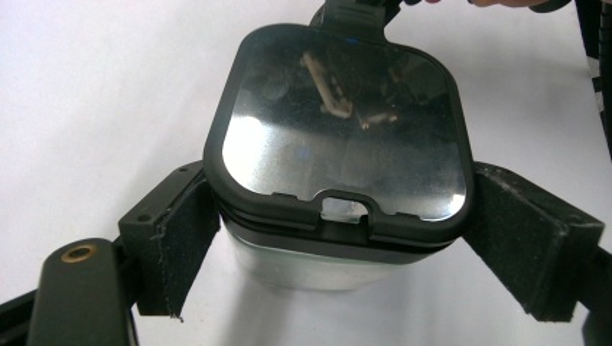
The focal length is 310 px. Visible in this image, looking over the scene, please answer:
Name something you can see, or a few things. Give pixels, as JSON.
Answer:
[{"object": "clear container", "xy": [339, 179]}]

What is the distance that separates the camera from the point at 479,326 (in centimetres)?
15.3

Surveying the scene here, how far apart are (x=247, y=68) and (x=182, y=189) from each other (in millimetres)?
36

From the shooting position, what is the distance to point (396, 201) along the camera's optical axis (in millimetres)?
72

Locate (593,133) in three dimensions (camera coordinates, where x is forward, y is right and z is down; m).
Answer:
(0.220, 0.204, -0.028)

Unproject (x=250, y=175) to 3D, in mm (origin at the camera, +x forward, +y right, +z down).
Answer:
(70, -12, 0)

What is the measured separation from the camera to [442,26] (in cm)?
25.5

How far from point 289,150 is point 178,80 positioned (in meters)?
0.16

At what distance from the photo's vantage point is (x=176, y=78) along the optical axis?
0.20 meters

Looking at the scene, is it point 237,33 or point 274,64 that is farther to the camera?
point 237,33

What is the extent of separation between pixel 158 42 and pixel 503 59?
260mm

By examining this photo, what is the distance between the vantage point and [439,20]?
0.847ft

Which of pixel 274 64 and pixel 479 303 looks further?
pixel 479 303

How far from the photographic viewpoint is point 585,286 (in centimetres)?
6.6

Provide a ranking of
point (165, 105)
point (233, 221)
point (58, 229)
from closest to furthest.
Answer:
point (233, 221)
point (58, 229)
point (165, 105)

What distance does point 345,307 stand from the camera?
0.492ft

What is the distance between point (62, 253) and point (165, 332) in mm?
91

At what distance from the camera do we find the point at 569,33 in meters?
0.27
